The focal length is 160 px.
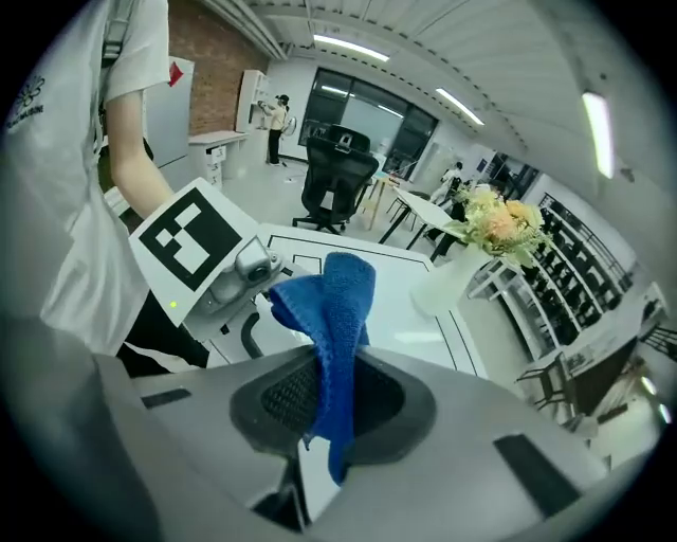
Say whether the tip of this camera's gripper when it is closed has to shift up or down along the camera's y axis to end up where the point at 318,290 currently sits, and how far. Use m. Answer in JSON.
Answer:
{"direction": "up", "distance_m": 0.038}

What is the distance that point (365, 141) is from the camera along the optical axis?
87.8 centimetres

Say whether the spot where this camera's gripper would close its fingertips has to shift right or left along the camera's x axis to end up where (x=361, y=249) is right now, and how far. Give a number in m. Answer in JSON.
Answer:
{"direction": "right", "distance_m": 0.070}

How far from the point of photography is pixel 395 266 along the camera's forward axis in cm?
45.4

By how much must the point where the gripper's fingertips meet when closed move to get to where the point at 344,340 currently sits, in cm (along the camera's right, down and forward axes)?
(1.0, -1.0, -1.7)

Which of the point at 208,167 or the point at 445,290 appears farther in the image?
the point at 208,167

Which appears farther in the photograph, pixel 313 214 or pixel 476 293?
pixel 476 293

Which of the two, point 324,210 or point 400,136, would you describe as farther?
point 400,136

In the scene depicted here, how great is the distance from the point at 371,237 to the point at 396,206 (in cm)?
120.8

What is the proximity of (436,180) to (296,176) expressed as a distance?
139.50 inches

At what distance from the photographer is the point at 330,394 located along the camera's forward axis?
84 millimetres

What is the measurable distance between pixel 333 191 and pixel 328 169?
180 millimetres

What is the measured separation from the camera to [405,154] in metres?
3.468

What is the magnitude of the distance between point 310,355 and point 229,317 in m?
0.082

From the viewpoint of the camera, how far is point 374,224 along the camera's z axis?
2.330 metres

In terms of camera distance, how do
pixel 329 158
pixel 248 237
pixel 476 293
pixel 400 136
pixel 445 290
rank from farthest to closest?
pixel 400 136 > pixel 476 293 > pixel 329 158 > pixel 445 290 > pixel 248 237

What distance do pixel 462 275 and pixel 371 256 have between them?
0.239 m

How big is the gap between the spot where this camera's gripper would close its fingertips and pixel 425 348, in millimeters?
299

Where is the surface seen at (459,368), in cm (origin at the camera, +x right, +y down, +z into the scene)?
(27.9, 23.7, 28.1)

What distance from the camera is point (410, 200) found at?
51.56 inches

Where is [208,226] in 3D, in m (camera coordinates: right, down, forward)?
(-0.089, -0.028, 0.089)

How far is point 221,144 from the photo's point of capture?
4.756 ft

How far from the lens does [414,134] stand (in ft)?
10.139

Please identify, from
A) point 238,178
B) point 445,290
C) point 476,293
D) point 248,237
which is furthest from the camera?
point 238,178

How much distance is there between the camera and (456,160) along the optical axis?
10.163 ft

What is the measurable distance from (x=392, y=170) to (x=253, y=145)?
3.412 metres

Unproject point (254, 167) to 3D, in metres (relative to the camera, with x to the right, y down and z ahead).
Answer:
(-1.724, -2.015, 2.688)
